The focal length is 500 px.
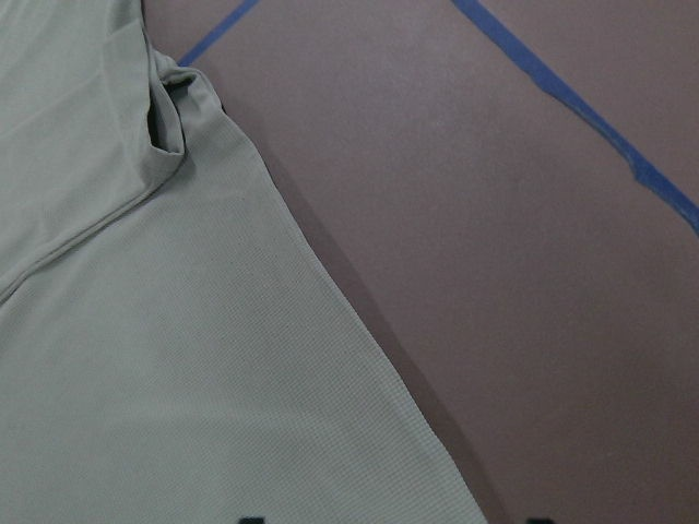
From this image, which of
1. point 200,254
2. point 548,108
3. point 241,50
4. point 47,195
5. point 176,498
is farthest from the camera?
point 47,195

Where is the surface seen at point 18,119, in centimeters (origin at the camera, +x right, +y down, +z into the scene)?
(-27.4, -11.6, 41.3)

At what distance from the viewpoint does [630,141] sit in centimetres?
23.1

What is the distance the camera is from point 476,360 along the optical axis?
233 mm

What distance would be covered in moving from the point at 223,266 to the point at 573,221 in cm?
19.1

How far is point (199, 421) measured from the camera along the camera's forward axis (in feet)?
0.92

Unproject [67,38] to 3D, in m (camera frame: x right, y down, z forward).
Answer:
(-0.235, -0.183, 0.416)

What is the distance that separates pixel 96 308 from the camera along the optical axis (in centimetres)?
32.9

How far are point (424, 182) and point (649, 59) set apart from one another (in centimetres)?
11.9

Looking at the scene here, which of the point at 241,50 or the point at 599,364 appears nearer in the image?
the point at 599,364

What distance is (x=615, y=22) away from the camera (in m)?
0.25

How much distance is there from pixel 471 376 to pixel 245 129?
203mm

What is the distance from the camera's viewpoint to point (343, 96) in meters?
0.30

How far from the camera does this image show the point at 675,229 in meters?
0.21

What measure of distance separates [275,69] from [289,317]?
161mm

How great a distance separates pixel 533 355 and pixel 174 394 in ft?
0.65

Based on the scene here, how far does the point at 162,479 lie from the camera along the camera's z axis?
0.28 m

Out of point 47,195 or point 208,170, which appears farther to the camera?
point 47,195

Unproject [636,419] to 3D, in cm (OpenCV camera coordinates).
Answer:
(11.6, 6.5, 20.4)

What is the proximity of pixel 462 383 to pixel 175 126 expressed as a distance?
0.786 ft

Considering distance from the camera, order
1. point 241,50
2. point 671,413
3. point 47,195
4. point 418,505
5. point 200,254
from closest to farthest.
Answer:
1. point 671,413
2. point 418,505
3. point 200,254
4. point 241,50
5. point 47,195

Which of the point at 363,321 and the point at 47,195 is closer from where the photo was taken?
the point at 363,321

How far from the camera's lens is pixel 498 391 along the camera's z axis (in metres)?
0.23
